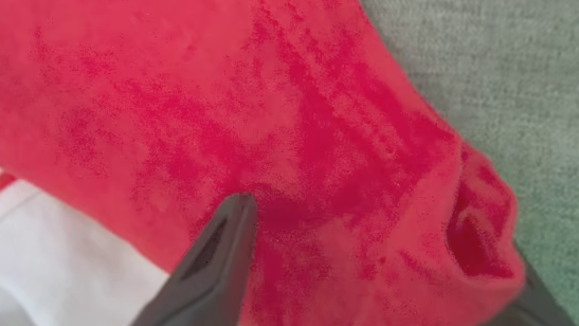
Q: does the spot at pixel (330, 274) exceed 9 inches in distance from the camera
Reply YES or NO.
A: NO.
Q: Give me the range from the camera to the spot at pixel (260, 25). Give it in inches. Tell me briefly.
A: 4.3 inches or so.
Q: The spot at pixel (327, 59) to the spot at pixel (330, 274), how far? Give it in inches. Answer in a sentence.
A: I'd say 1.7 inches.
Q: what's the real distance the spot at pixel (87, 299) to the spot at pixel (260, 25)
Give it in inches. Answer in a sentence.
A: It's about 2.5 inches.
